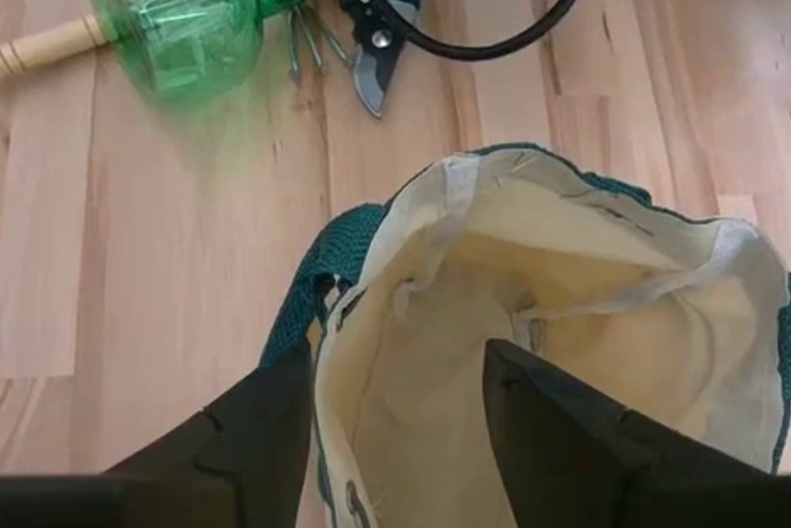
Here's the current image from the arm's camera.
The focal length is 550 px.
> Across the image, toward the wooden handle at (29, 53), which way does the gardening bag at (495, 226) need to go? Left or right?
left
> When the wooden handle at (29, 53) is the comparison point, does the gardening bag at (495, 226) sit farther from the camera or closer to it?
closer
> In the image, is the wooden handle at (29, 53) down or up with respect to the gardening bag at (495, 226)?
up
